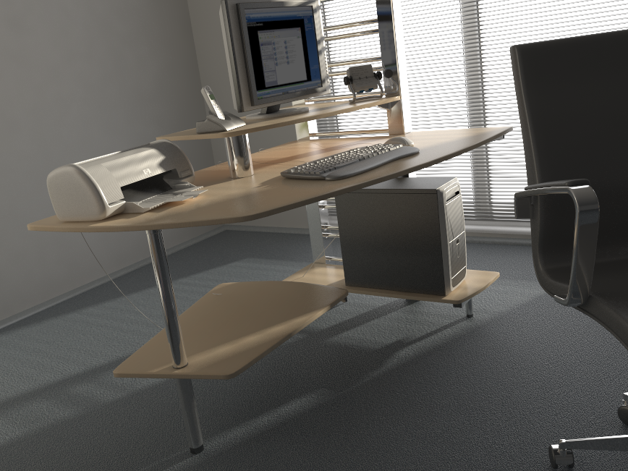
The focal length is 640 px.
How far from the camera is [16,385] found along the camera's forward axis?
251cm

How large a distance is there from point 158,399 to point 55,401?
0.41 m

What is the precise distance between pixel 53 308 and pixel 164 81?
1.56m

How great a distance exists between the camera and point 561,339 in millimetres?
2318

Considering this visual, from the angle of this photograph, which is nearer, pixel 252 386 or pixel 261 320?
pixel 261 320

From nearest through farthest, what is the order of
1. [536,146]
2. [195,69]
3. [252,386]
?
[536,146], [252,386], [195,69]

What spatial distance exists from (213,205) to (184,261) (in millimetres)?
2194

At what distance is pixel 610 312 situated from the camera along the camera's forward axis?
1.24 metres

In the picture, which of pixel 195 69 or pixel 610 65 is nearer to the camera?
pixel 610 65

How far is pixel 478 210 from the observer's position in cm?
353

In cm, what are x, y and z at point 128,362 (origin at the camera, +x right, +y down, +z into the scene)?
(-56, 38, 191)

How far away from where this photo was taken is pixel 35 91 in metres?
3.27

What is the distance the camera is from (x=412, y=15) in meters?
3.41

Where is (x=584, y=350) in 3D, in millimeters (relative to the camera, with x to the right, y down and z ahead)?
(920, 392, 2223)

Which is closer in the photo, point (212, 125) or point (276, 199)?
point (276, 199)

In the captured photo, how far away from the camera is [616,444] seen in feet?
5.20

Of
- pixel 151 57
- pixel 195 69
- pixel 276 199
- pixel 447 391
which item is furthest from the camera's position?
pixel 195 69

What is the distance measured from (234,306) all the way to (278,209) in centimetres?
73

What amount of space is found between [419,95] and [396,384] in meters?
1.88

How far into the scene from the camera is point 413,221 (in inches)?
96.6

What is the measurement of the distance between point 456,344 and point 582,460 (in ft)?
2.44

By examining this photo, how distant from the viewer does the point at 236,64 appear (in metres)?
2.18

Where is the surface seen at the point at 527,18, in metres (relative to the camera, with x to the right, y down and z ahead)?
(1.03, -1.05, 3.10)
